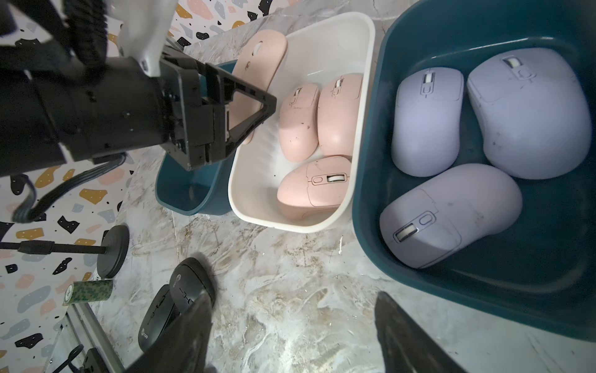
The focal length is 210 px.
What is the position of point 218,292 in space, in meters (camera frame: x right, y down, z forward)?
(-0.112, 0.149, 0.311)

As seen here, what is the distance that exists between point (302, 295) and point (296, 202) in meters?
0.10

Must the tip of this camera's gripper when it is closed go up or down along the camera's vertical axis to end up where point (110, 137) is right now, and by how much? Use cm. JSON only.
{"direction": "up", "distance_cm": 7.7}

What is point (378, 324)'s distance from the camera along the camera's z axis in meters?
0.09

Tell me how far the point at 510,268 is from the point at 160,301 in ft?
1.44

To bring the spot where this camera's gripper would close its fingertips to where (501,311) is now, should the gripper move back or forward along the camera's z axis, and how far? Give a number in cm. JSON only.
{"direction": "forward", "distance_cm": 2.3}

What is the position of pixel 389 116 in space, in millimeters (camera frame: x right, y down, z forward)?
(102, -69, 223)

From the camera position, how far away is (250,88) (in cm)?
17.6

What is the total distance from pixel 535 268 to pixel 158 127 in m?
0.29

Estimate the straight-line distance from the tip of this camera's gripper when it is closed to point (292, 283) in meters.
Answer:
0.17

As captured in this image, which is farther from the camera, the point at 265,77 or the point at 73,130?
the point at 265,77

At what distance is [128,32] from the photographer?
129 millimetres

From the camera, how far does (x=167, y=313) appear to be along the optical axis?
12.80 inches

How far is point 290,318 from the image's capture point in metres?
0.24

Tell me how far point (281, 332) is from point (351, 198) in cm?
17.7

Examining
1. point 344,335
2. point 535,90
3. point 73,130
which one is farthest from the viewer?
point 344,335

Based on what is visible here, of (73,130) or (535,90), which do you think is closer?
(73,130)

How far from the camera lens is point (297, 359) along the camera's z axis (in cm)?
22.8

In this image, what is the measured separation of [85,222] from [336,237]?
69.6 cm

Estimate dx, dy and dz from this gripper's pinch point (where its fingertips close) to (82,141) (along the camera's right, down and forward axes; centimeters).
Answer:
(-11.6, -7.3, 1.9)

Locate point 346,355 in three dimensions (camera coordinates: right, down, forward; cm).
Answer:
(5.3, 15.7, 20.6)

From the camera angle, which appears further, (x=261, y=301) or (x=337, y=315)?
(x=261, y=301)

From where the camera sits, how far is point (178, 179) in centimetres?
38.5

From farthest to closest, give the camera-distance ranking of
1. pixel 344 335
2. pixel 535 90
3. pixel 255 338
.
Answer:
pixel 255 338 → pixel 344 335 → pixel 535 90

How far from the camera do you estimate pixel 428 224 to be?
0.554 feet

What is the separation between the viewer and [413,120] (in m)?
0.20

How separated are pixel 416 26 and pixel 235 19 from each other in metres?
0.47
